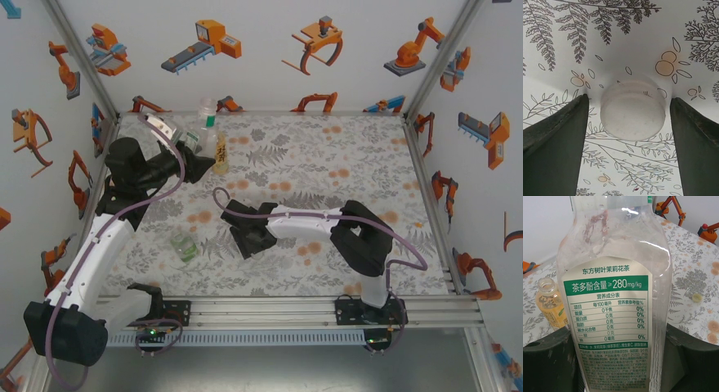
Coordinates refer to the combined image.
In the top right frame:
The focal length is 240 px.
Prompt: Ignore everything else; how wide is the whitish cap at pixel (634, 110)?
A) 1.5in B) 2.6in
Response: A

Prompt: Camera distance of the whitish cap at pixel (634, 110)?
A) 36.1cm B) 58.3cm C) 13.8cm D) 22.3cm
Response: C

